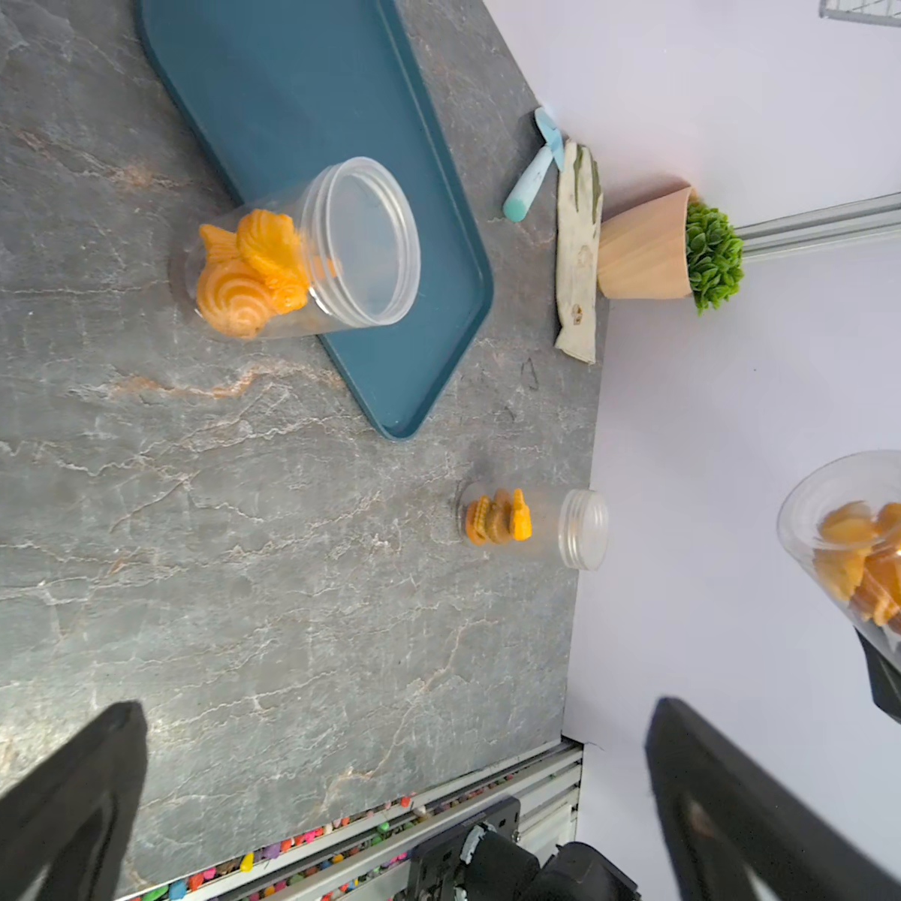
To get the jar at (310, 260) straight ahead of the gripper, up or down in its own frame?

up

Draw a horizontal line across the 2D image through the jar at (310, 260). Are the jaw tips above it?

no

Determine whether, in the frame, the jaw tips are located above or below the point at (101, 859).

above

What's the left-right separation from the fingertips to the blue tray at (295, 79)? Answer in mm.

57 mm to the left

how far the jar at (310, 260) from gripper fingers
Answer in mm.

161 mm

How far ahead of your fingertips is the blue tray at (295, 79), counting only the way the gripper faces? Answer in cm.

32.9 cm

